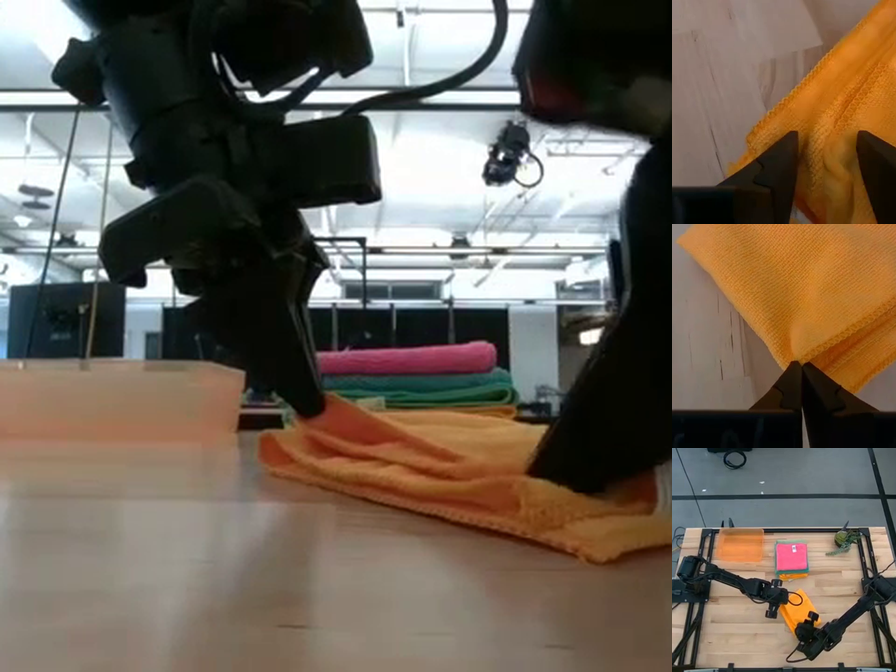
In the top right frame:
What's the camera's distance to the puckered hem at (x=834, y=124)? A rough figure will do.
Answer:
The camera is 11 centimeters from the puckered hem at (x=834, y=124).
